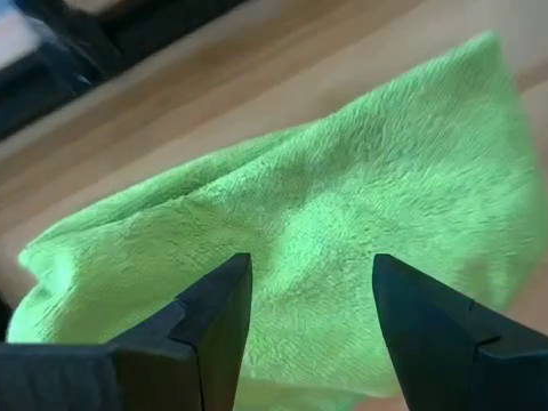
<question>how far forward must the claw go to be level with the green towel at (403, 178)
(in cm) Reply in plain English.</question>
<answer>The along-axis distance from the fingertips to the green towel at (403, 178) works out to 5.4 centimeters.</answer>
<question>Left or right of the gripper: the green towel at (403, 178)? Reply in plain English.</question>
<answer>Horizontally, the green towel at (403, 178) is offset from the gripper to the right.</answer>
